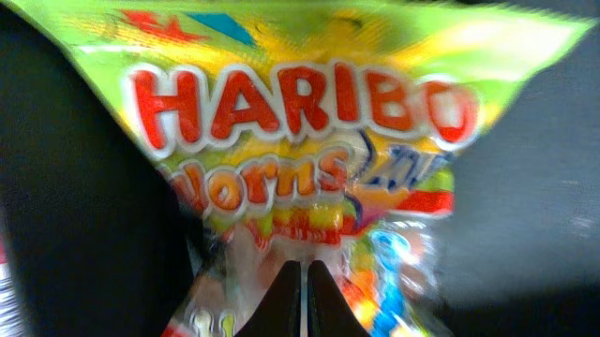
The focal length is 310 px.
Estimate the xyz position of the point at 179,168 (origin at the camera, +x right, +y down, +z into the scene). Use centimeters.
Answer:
(-3.9, 0.0, 9.6)

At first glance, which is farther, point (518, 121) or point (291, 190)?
point (518, 121)

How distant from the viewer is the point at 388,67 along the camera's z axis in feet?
0.303

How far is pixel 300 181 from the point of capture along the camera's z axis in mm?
98

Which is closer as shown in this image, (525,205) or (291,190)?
(291,190)

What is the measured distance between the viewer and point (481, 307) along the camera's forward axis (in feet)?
0.427

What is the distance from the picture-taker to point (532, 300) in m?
0.130

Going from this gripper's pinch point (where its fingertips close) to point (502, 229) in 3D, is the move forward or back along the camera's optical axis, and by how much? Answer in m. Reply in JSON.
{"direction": "forward", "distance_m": 0.033}

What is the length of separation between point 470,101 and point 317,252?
0.070 meters

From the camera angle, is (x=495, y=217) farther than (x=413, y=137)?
Yes

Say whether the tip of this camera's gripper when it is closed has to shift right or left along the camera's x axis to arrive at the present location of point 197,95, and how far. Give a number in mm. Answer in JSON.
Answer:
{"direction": "left", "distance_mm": 30}

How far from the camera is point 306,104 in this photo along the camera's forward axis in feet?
0.303

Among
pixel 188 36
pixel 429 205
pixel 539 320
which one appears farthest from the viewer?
pixel 539 320

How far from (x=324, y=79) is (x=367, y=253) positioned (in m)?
0.060

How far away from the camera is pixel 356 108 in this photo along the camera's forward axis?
0.094 metres

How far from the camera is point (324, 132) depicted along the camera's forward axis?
3.75 inches

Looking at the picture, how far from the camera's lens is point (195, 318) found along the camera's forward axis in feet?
0.331

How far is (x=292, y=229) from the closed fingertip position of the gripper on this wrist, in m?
0.015

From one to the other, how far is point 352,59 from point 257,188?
0.049m

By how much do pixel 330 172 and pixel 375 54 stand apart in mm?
38

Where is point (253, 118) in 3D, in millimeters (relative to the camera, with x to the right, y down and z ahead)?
(-15, -15, 92)

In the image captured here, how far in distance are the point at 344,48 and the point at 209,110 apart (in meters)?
0.044

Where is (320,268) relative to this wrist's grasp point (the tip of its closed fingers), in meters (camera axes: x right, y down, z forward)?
(0.006, -0.006, -0.010)

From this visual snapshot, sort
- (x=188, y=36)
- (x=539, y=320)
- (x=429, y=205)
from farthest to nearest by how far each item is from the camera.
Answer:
1. (x=539, y=320)
2. (x=429, y=205)
3. (x=188, y=36)

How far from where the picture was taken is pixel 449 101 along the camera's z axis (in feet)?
0.319

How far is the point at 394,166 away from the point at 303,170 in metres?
0.030

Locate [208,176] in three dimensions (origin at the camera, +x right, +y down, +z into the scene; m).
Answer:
(-0.030, 0.002, 0.097)
